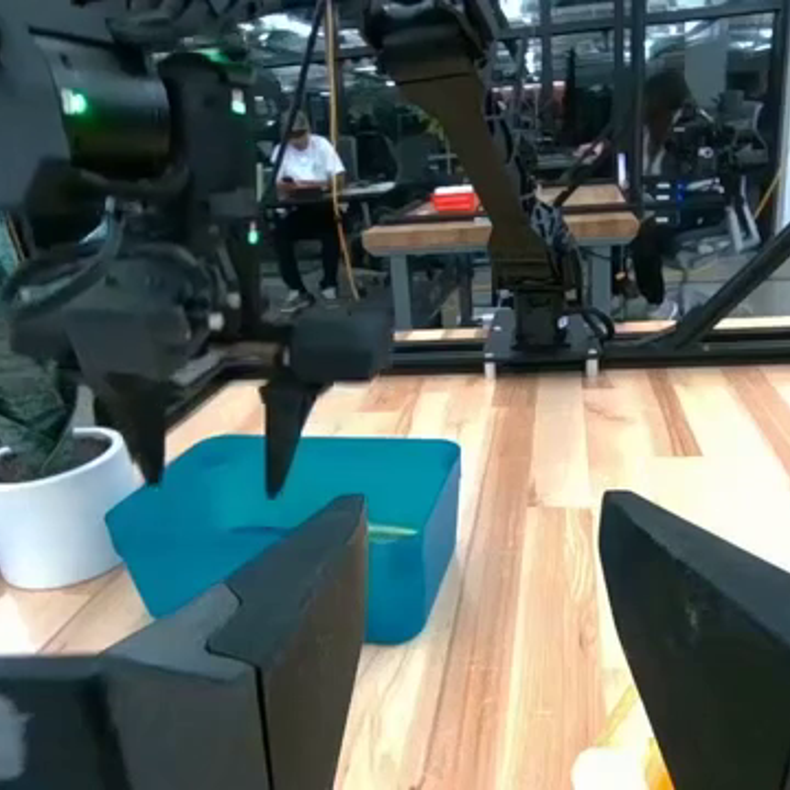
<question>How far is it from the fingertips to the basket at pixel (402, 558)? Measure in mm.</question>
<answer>approximately 247 millimetres</answer>
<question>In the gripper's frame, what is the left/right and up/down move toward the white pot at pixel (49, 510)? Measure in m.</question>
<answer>0.244 metres to the left, 0.156 metres down</answer>
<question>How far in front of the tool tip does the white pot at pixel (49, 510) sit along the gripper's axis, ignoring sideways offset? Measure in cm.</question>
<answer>approximately 29.0 centimetres</answer>
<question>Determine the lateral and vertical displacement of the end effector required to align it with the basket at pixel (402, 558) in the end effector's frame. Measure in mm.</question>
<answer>23 millimetres to the left, 136 millimetres down</answer>
